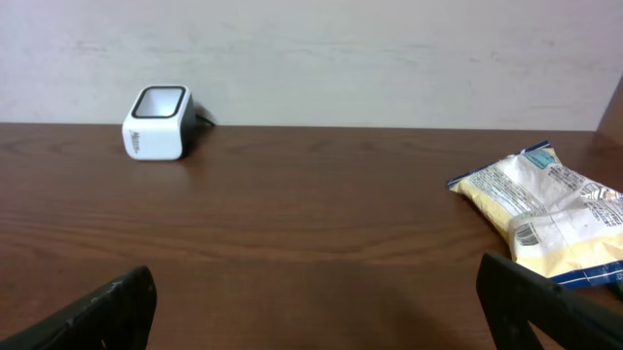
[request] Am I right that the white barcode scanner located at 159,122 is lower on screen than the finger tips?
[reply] No.
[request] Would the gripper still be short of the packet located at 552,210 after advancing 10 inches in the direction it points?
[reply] No.
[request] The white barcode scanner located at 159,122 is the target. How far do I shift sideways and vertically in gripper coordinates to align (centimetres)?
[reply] Go 22.2 centimetres left and 5.3 centimetres down.
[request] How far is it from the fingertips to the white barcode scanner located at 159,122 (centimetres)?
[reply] I estimate 44.1 centimetres.
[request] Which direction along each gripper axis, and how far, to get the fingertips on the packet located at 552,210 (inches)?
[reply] Shift 9.6 inches right, 3.6 inches down and 7.9 inches forward.
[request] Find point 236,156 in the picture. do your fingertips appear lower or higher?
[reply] The fingertips are lower in the picture.
